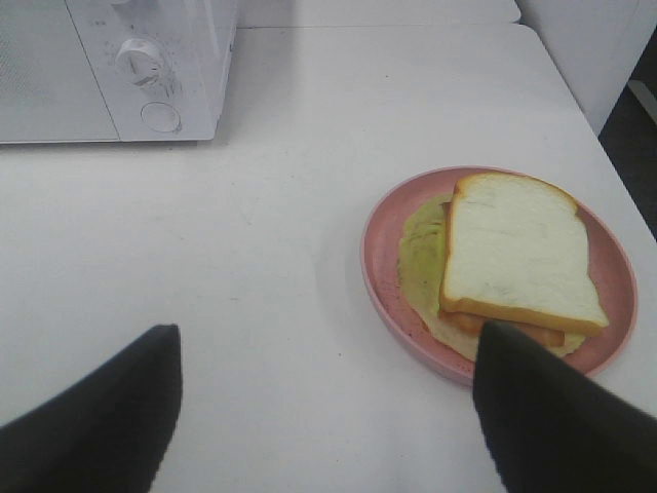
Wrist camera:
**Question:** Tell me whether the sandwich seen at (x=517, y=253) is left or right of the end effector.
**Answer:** Right.

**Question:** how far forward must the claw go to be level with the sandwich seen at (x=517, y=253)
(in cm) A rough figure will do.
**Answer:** Roughly 25cm.

